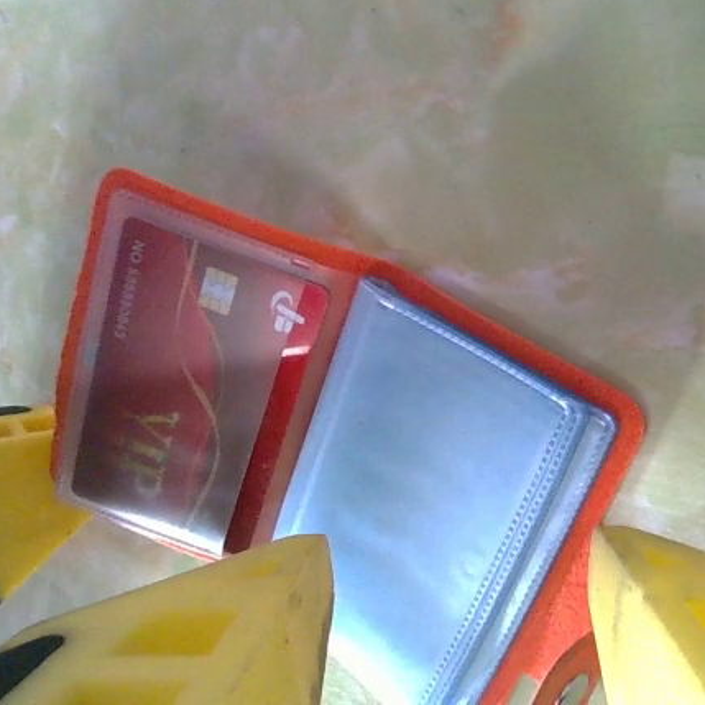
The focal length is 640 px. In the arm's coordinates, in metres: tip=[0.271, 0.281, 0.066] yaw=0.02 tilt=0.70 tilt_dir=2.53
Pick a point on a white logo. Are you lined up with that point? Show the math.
White logo: at (219, 285)
Spot straight below the gripper: (592, 475)
Offset right in the image ≈ -0.085 m
Offset up in the image ≈ 0.042 m
Image right, in the arm's axes = (cos(yaw), sin(yaw)) = (cos(0.02), sin(0.02)) = (1.000, 0.020)
Image up, in the arm's axes = (-sin(yaw), cos(yaw)) = (-0.020, 1.000)
Move = offset right · image right + offset up · image up = -0.085 · (1.000, 0.020) + 0.042 · (-0.020, 1.000) = (-0.086, 0.040) m
Target = tip + move = (0.271, 0.281) + (-0.086, 0.040) = (0.185, 0.321) m
Length of the move = √((-0.086)² + 0.040²) = 0.095 m
Lined up (within 0.02 m)? 0.095 ≥ 0.02, so no
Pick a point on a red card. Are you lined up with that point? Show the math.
Red card: at (207, 322)
Spot straight below the gripper: (592, 475)
Offset right in the image ≈ -0.090 m
Offset up in the image ≈ 0.033 m
Image right, in the arm's axes = (cos(yaw), sin(yaw)) = (cos(0.02), sin(0.02)) = (1.000, 0.020)
Image up, in the arm's axes = (-sin(yaw), cos(yaw)) = (-0.020, 1.000)
Move = offset right · image right + offset up · image up = -0.090 · (1.000, 0.020) + 0.033 · (-0.020, 1.000) = (-0.091, 0.031) m
Target = tip + move = (0.271, 0.281) + (-0.091, 0.031) = (0.180, 0.312) m
Length of the move = √((-0.091)² + 0.031²) = 0.096 m
Lined up (within 0.02 m)? 0.096 ≥ 0.02, so no
